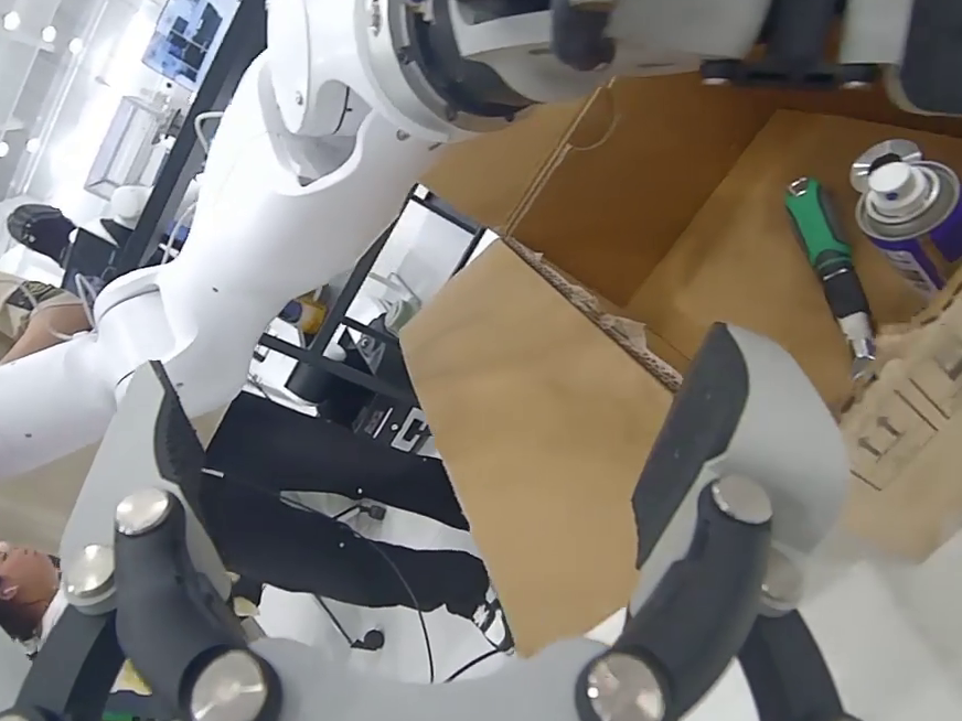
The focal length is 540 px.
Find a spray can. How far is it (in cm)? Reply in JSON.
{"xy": [914, 212], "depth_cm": 23.5}
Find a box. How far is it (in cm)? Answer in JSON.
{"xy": [633, 204], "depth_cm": 45.4}
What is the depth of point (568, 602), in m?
0.218
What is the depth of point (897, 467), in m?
0.208
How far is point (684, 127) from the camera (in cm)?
43.1
